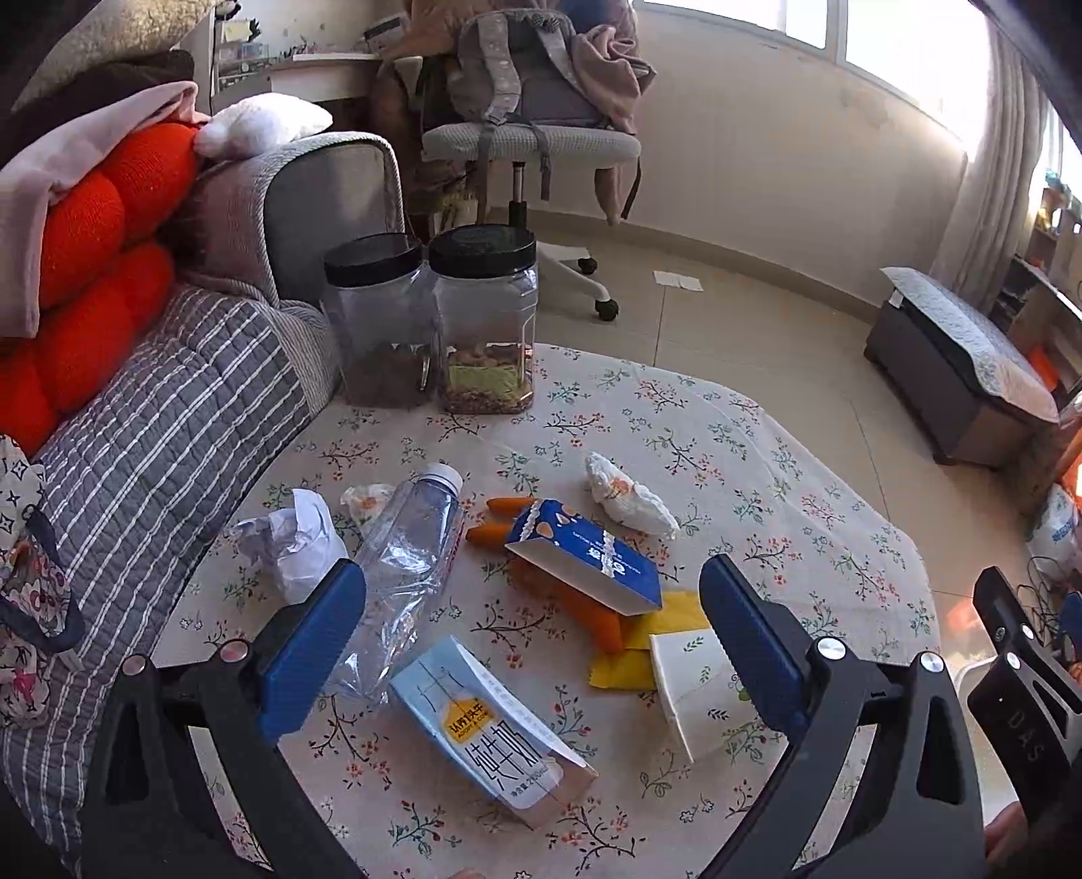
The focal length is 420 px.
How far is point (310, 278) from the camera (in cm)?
35.3
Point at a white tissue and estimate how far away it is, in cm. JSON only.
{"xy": [625, 499], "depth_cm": 30.3}
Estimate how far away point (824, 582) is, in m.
0.273
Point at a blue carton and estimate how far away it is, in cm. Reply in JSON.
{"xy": [554, 538], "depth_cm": 24.2}
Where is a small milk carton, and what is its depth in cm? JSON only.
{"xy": [482, 727], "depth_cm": 18.4}
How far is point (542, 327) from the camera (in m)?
1.015
